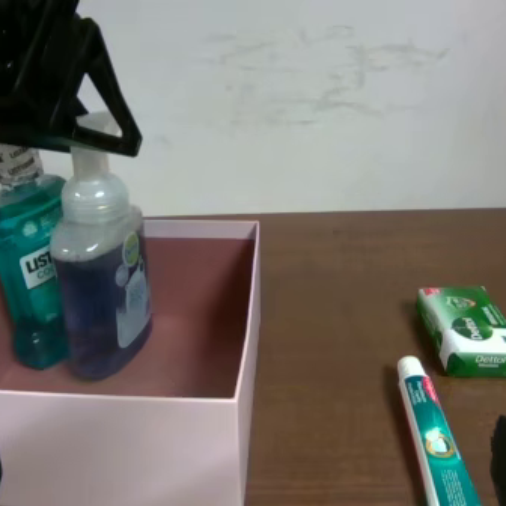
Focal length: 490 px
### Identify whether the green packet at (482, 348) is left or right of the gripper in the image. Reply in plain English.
Looks like right.

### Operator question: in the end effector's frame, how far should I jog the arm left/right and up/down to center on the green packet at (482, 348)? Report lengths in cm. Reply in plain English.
The sideways and vertical offset from the gripper's axis to the green packet at (482, 348) is 17.4cm right and 12.0cm down.

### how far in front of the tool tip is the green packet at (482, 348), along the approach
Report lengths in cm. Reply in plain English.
I'd say 21.6cm.

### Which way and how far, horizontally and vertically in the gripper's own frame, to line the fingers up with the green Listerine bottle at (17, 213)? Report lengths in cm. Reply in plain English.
It's 14.1cm left and 2.7cm down in the gripper's frame.

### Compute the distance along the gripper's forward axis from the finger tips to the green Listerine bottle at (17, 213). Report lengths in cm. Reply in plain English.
Something like 22.9cm.

